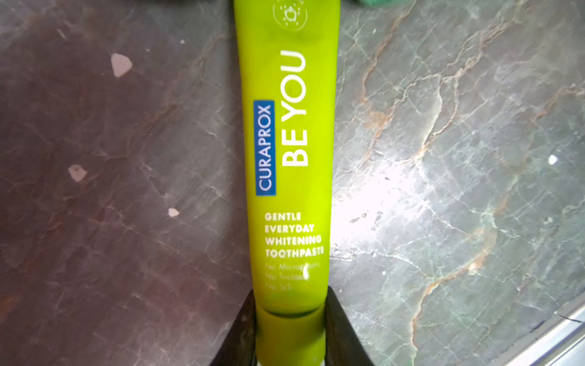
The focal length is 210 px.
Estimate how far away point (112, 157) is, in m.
0.092
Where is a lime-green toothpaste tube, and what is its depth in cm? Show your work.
Position in the image: (287, 31)
Endpoints: (246, 183), (331, 183)
Apparent span = 331 - 246 = 85 px
True span ≈ 3.2 cm
Depth = focal length · true span / apparent span = 210 · 3.2 / 85 = 7.9 cm
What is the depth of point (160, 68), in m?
0.089
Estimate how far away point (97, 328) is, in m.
0.100
